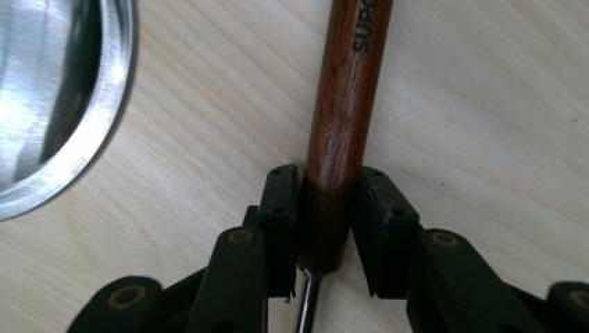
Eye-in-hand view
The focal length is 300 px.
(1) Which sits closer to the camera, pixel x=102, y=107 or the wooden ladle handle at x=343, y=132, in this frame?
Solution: The wooden ladle handle at x=343, y=132.
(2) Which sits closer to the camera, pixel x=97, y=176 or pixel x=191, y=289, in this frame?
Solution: Pixel x=191, y=289.
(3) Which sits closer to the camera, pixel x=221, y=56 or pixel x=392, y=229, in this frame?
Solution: Pixel x=392, y=229.
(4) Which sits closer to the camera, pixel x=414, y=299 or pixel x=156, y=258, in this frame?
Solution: Pixel x=414, y=299.
